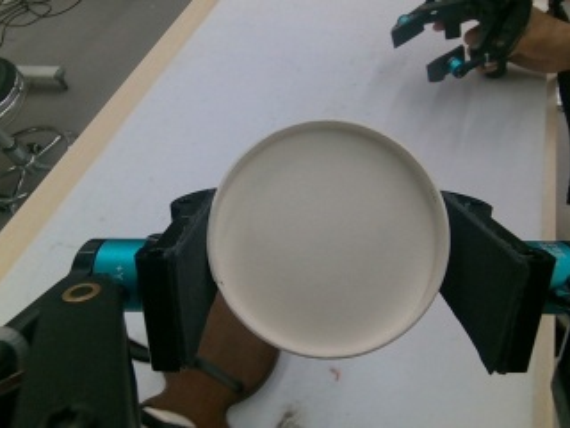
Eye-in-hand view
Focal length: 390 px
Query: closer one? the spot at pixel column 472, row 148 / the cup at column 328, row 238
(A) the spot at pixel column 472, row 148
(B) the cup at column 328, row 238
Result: B
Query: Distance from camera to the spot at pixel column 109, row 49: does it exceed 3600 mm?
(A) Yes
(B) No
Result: B
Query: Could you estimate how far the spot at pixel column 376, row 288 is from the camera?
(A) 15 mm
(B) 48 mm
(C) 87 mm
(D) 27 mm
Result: C
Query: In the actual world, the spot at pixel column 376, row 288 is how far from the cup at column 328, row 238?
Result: 16 mm
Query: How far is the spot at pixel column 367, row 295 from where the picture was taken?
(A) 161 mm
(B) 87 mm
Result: B
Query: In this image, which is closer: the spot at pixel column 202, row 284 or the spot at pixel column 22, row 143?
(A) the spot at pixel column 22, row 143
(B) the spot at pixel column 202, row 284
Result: B
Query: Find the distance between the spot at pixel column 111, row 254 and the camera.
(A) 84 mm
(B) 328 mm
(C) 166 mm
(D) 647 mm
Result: A
